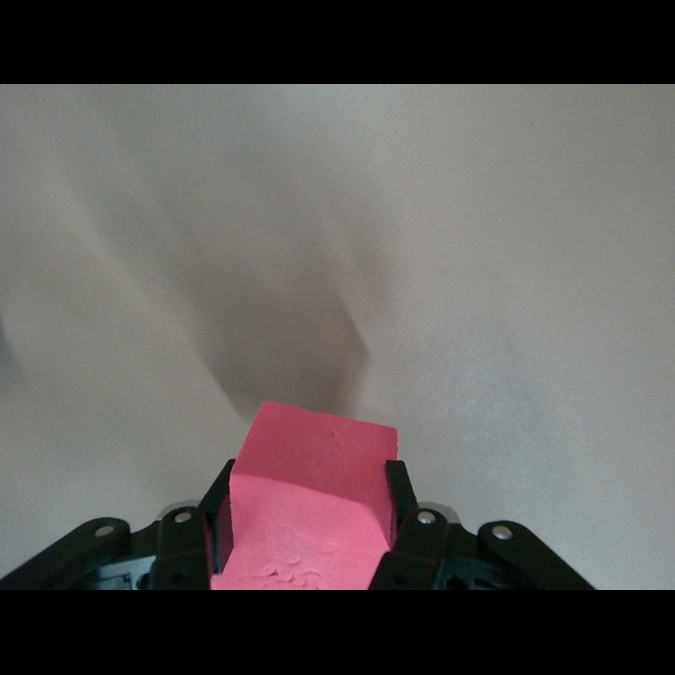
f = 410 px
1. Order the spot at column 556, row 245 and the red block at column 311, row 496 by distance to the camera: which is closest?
The red block at column 311, row 496, it seems.
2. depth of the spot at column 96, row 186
Somewhere near 20.2 cm.
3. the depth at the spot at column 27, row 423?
The depth is 25.4 cm.
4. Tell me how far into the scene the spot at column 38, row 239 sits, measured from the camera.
The camera is 21.3 cm from the spot at column 38, row 239.
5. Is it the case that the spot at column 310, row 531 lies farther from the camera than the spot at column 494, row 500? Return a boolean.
false
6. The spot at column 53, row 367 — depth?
Looks like 23.9 cm.
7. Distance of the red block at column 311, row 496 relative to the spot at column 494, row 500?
Around 16.0 cm.
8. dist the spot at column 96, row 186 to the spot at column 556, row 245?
Looks like 22.8 cm.
